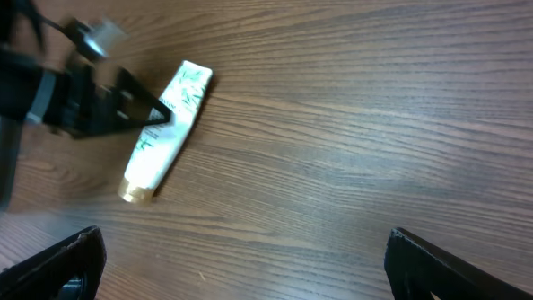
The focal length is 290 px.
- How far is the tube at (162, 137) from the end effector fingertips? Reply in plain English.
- From the fingertips, the distance to the tube at (162, 137) comes to 32.5 cm.
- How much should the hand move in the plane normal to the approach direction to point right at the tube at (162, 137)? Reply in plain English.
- To center the tube at (162, 137) on the tool axis, the gripper moves 11.2 cm to the left and 9.5 cm down.
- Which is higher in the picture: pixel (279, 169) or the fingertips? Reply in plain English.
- In the picture, pixel (279, 169) appears higher than the fingertips.
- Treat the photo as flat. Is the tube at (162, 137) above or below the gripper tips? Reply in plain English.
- The tube at (162, 137) appears above the gripper tips in the photo.
